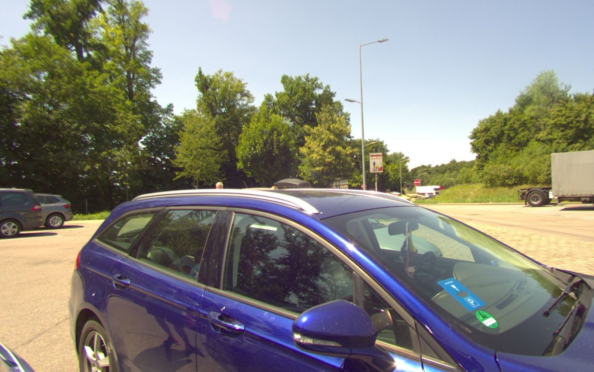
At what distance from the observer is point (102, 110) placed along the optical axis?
94.2 ft

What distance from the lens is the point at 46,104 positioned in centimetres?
2553

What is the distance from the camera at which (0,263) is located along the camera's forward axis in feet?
27.1

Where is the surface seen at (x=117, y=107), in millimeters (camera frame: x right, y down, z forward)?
(-15546, -6574, 31975)

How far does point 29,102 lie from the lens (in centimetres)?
2540

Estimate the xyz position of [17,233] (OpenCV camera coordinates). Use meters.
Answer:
(-9.80, 1.61, 13.04)

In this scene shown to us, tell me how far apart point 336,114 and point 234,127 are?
3104 centimetres

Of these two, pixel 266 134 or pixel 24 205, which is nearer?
pixel 24 205

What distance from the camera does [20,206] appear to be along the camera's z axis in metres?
13.2

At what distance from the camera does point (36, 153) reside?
2511 cm

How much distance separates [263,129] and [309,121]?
39.9 metres

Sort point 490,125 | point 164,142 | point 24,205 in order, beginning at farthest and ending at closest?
point 490,125 → point 164,142 → point 24,205

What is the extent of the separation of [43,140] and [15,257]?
21084 mm

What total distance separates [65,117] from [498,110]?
48219mm

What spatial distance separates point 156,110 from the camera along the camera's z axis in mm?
43582

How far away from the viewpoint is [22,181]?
24940mm

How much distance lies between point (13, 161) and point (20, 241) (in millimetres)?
19398

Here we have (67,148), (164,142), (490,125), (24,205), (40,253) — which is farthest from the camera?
(490,125)

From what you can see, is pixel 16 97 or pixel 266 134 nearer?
pixel 16 97

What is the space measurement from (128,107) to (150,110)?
586 cm

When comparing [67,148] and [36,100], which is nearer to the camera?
[36,100]

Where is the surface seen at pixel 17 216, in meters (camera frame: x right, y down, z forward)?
(-9.84, 1.03, 13.10)

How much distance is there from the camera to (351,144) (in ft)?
80.7
